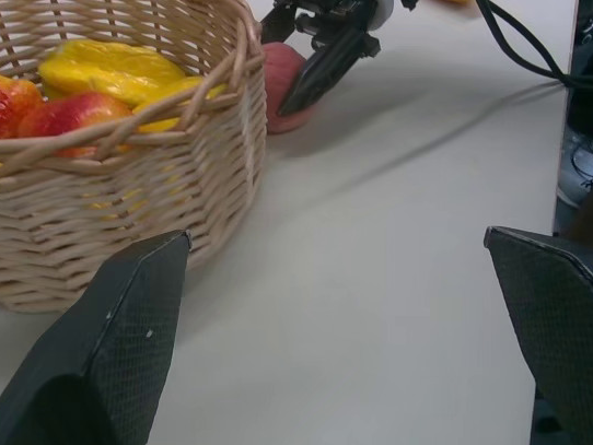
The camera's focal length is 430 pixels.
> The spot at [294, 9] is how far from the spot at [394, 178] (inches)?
5.8 inches
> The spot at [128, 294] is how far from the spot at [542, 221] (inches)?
10.8 inches
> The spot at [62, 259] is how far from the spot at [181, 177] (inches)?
2.5 inches
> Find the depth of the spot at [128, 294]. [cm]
6.8 centimeters
